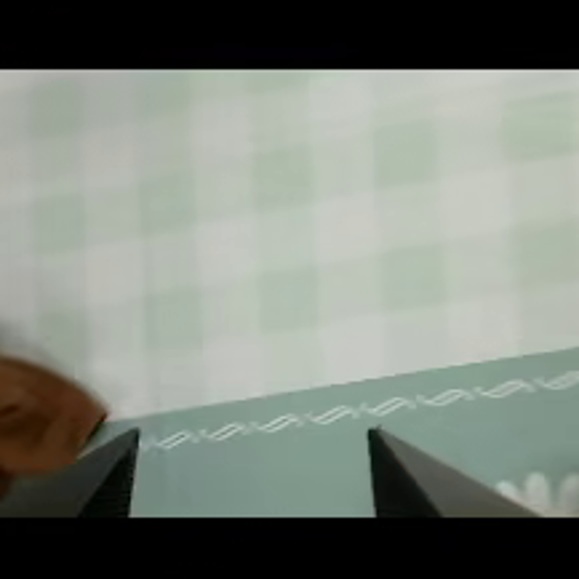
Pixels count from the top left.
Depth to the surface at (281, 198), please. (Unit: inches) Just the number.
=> 17
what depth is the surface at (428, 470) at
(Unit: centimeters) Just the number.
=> 16
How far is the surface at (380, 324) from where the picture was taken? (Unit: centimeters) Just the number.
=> 40
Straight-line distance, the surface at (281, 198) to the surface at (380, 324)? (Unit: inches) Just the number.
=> 4
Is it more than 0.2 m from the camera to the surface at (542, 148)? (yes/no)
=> yes
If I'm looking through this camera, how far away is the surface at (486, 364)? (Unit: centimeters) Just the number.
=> 40
